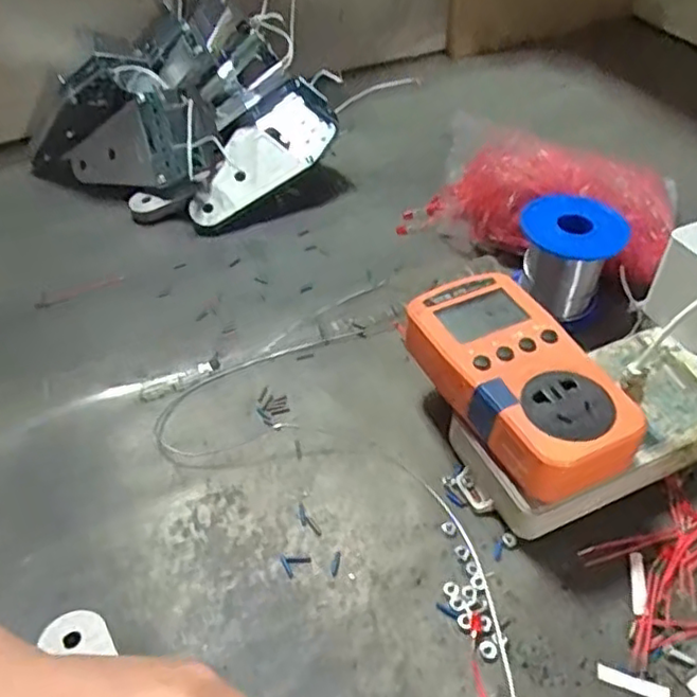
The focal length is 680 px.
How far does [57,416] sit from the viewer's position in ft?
1.279

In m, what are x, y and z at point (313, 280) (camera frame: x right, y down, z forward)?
(-0.025, -0.049, 0.484)

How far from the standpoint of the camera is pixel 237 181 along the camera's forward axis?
0.529 m

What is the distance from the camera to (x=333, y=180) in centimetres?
56.1

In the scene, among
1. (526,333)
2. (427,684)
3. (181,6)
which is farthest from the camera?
(181,6)

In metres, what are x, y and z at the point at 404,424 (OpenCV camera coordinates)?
(0.032, 0.044, 0.390)

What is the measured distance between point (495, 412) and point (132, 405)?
0.211 meters

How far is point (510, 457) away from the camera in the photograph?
0.313 meters

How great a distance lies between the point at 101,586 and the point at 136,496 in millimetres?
49

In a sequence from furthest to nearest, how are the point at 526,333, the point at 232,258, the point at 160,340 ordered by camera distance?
the point at 232,258 → the point at 160,340 → the point at 526,333

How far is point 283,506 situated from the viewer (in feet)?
1.157

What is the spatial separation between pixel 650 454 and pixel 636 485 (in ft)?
0.064

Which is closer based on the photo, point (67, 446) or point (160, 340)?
point (67, 446)

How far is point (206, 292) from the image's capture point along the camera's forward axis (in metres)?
0.481

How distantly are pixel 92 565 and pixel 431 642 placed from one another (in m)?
0.166

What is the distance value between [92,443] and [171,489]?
2.30 inches

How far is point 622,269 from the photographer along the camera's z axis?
1.474 ft

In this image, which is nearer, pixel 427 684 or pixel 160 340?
pixel 427 684

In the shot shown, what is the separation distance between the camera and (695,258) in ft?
1.208

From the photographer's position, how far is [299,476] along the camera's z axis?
367mm

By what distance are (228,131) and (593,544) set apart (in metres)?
0.402

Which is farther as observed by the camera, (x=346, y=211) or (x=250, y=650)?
(x=346, y=211)

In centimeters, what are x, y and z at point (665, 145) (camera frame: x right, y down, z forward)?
(27.8, -17.8, 59.2)
